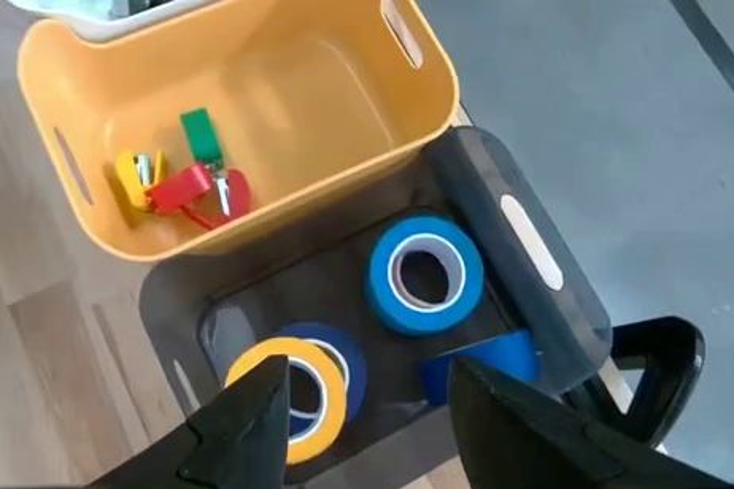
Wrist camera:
If the blue tape roll near (429,235) were packed so it is in the same image column as the yellow tape roll near (309,443), would that mean pushing it right?
Answer:
No
In 'from the camera, the blue tape roll near (429,235) is on the ___ of the yellow tape roll near (309,443)', which option is incorrect, right or left?
Answer:
Left
